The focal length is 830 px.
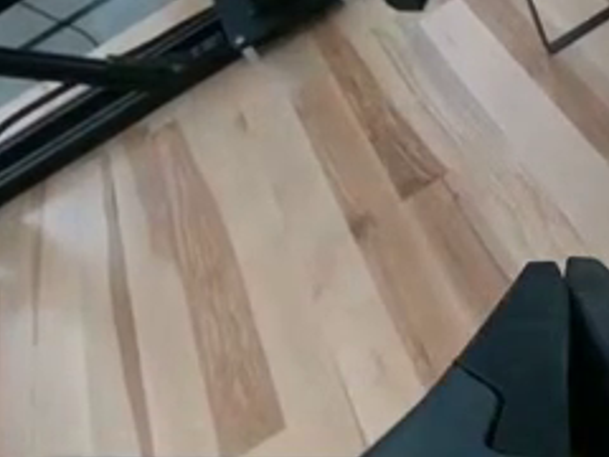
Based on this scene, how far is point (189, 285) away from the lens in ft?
2.189

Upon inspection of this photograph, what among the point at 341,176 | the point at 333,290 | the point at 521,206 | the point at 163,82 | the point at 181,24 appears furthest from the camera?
the point at 181,24

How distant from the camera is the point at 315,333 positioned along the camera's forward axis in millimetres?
571

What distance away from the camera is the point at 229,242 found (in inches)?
26.53

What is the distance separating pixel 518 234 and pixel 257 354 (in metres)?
0.197

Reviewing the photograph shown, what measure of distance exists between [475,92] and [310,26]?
231mm

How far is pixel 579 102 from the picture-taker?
0.567m

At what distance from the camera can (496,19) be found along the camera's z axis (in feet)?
2.201

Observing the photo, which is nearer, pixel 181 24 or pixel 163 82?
pixel 163 82

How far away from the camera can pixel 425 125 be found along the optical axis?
63.6 centimetres

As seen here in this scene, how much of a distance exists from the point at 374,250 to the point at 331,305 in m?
0.049

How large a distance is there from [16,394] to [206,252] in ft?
0.576

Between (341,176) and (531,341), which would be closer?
(531,341)

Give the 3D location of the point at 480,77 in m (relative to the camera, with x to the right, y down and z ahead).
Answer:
(0.140, -0.120, 0.637)

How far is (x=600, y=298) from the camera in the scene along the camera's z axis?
0.089 metres

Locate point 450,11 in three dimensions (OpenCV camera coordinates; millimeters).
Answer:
(128, -192, 706)

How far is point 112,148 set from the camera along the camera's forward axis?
0.845 m

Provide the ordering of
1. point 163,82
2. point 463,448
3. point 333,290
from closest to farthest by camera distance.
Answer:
point 463,448 → point 333,290 → point 163,82

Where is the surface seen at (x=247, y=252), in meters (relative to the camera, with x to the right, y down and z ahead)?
(-0.040, 0.017, 0.655)

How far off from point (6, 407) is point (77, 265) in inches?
5.02

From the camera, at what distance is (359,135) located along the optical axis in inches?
26.40

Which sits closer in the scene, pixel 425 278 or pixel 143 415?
pixel 425 278

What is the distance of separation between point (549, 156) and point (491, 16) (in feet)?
0.590
